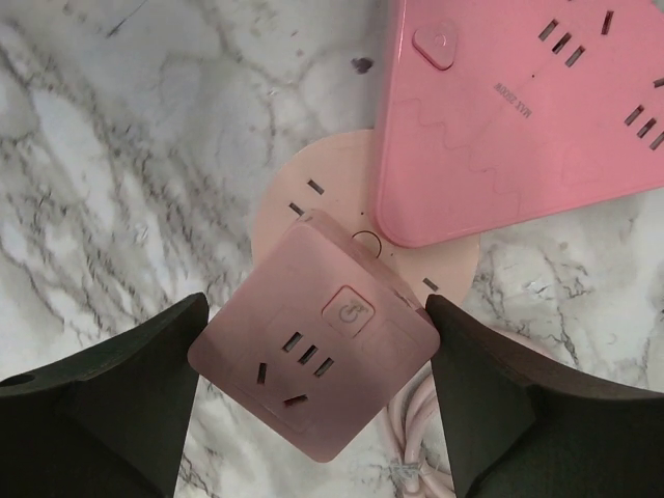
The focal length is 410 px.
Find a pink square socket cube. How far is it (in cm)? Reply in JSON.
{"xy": [324, 332], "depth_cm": 12.1}
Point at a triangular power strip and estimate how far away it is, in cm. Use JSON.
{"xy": [522, 114], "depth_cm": 13.7}
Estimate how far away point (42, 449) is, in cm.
6.4
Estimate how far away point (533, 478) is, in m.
0.071
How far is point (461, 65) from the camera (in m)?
0.135
